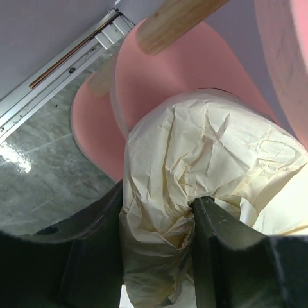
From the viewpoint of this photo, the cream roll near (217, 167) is 11.3 centimeters away.
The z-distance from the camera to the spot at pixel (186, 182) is 11.5 centimeters.
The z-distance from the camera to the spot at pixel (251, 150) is 11.4 centimeters.
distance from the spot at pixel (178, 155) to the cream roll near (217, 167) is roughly 1.9 centimeters
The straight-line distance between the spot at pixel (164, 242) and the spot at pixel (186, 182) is 2.8 centimeters.
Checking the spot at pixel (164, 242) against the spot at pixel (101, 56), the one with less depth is the spot at pixel (164, 242).
